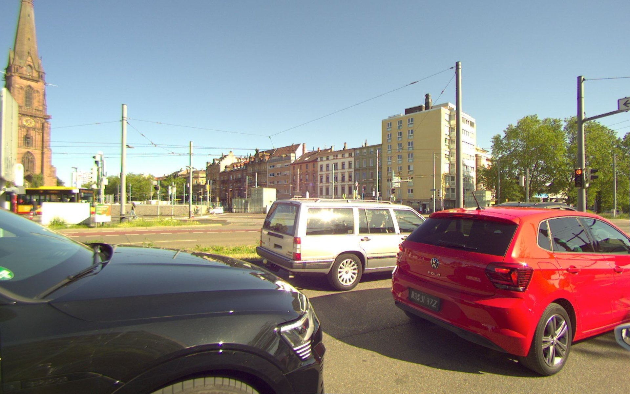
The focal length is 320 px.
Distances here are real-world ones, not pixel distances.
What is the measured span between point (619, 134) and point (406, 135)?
1760 inches

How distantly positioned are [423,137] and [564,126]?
93.6 ft

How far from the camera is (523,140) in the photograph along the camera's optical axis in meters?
65.4

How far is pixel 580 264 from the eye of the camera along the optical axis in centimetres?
313

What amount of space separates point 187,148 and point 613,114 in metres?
30.5

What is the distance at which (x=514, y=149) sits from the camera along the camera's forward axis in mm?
68348

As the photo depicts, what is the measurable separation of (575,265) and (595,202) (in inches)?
3563

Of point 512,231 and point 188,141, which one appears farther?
point 188,141

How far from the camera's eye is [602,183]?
65.6 m

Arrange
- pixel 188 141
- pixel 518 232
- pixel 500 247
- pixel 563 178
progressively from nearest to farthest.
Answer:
pixel 500 247
pixel 518 232
pixel 188 141
pixel 563 178

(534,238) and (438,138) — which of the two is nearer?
(534,238)

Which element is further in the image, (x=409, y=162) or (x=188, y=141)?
(x=409, y=162)

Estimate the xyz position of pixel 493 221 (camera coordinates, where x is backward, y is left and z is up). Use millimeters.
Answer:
(-3190, -1734, -209)

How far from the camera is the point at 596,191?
71739 mm

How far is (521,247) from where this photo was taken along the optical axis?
2.91 m

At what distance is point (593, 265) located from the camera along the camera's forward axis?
321 centimetres

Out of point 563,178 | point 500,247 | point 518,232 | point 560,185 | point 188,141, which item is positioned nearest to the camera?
point 500,247

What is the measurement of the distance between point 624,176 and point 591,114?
71.3 meters

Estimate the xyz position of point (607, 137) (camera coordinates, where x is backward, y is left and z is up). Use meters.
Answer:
(-70.63, -63.47, 12.92)

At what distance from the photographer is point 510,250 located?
2879 millimetres

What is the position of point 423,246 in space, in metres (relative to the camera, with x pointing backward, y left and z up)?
(-3.45, -1.13, -0.48)

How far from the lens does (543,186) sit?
7316 centimetres

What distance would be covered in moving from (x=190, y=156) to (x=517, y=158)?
6551 centimetres
